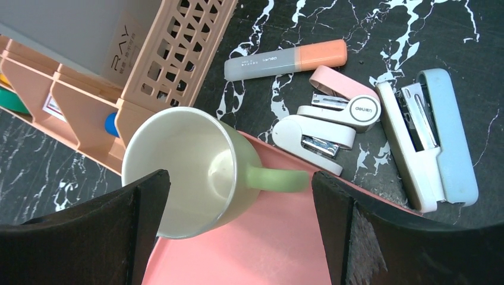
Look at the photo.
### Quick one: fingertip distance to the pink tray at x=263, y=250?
The pink tray is 11.8 centimeters away.

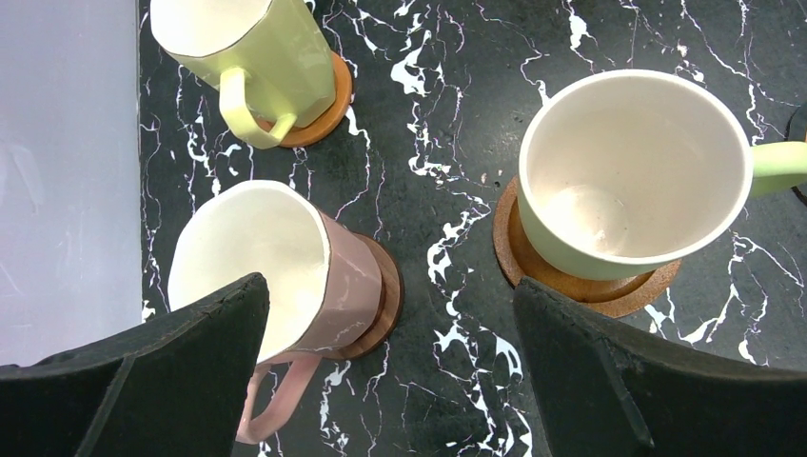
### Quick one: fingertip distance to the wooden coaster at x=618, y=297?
The wooden coaster at x=618, y=297 is 16.0 centimeters away.

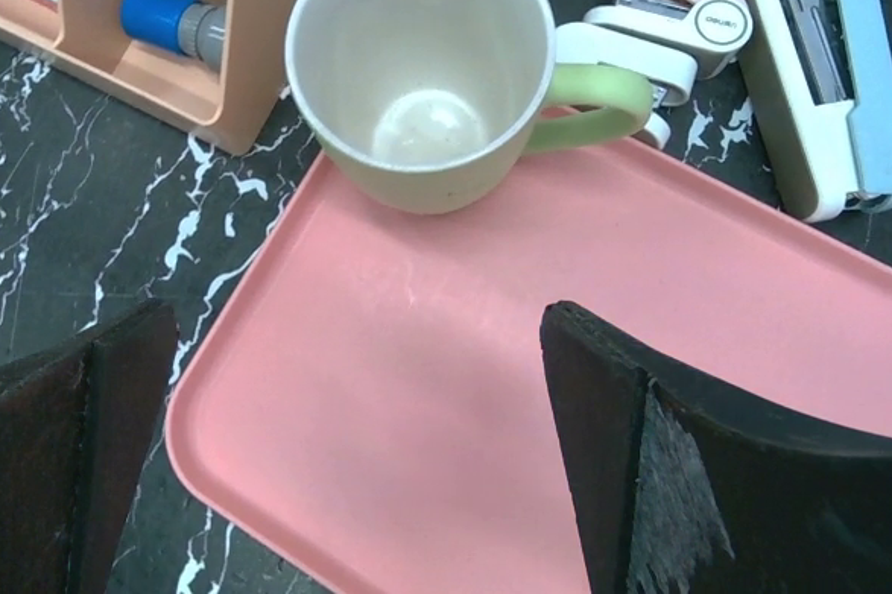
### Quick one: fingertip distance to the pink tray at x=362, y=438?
The pink tray is 14.5 centimeters away.

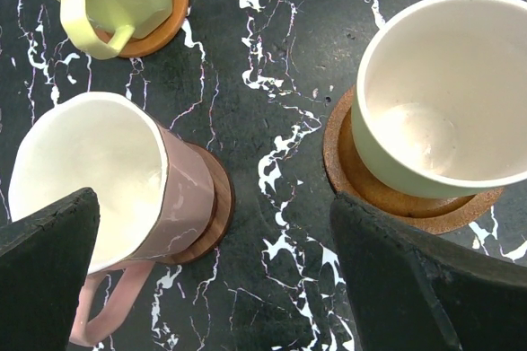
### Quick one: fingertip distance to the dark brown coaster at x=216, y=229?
The dark brown coaster at x=216, y=229 is 12.4 centimeters away.

